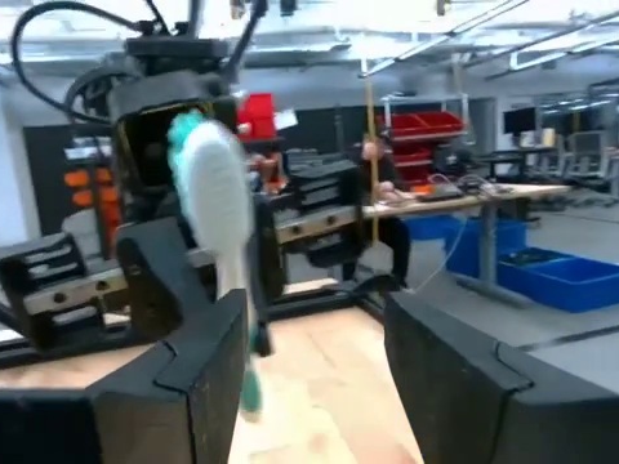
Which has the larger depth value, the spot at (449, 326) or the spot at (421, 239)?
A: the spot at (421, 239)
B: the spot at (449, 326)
A
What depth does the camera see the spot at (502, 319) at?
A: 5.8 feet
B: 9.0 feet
B
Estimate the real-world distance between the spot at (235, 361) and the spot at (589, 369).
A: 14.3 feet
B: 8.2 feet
B
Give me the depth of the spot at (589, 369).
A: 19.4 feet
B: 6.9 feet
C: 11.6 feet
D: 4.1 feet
B
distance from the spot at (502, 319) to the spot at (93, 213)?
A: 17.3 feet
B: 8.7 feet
B
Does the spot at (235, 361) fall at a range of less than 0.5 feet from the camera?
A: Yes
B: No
A
